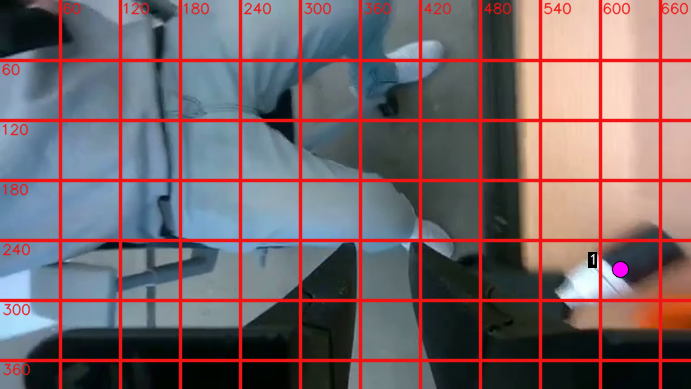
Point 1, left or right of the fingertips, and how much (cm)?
Right: 10 centimeters
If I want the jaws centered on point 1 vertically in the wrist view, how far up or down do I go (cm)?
Down: 2 centimeters
